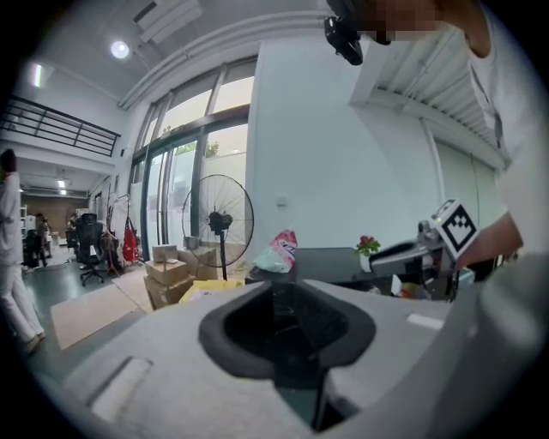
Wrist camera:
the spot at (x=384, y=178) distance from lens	104.7 cm
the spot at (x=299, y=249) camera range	91.4 cm
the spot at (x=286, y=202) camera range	120.6 cm
